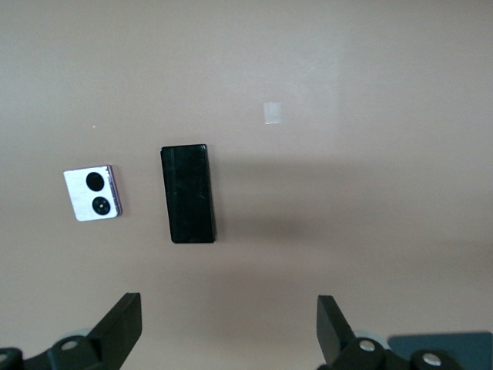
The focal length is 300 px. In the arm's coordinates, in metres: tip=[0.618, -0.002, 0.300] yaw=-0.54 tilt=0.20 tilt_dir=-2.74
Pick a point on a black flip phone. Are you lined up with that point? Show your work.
Black flip phone: at (186, 162)
Spot straight below the gripper: (265, 179)
Gap right in the image ≈ -0.122 m
Gap up in the image ≈ 0.028 m
Image right, in the arm's axes = (cos(yaw), sin(yaw)) = (cos(-0.54), sin(-0.54)) = (0.858, -0.514)
Image up, in the arm's axes = (-sin(yaw), cos(yaw)) = (0.514, 0.858)
Move = gap right × image right + gap up × image up = -0.122 × (0.858, -0.514) + 0.028 × (0.514, 0.858) = (-0.090, 0.087) m
Target = tip + move = (0.618, -0.002) + (-0.090, 0.087) = (0.528, 0.085) m
Distance to move = √((-0.090)² + 0.087²) = 0.125 m
Lined up (within 0.02 m)? 0.125 ≥ 0.02, so no
